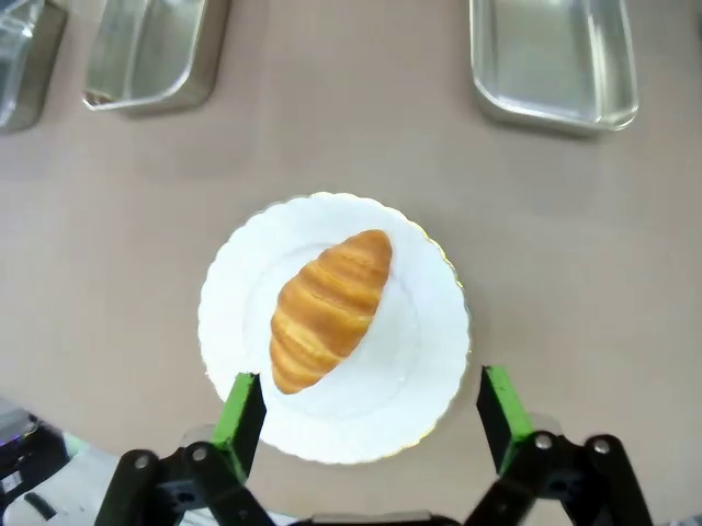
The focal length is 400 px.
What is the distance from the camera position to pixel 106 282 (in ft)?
1.15

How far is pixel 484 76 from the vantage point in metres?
0.28

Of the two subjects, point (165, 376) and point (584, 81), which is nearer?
point (584, 81)

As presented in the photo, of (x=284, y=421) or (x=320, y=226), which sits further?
(x=284, y=421)

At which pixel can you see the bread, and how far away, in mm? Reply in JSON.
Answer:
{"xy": [329, 310], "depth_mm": 265}

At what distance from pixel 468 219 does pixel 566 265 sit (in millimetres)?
88

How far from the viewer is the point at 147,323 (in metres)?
0.35

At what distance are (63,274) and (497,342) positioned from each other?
1.473 feet

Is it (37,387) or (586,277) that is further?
(37,387)

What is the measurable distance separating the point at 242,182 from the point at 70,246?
0.23 meters

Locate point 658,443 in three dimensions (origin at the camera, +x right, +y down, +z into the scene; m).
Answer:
(0.303, 0.169, 0.277)

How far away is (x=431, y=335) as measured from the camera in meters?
0.29

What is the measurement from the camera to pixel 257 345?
32.0 centimetres

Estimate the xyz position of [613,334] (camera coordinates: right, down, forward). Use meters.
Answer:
(0.220, 0.053, 0.278)

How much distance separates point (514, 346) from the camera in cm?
29.4

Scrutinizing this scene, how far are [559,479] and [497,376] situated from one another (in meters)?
0.05

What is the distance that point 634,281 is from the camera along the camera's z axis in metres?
0.27

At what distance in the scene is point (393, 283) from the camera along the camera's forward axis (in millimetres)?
297
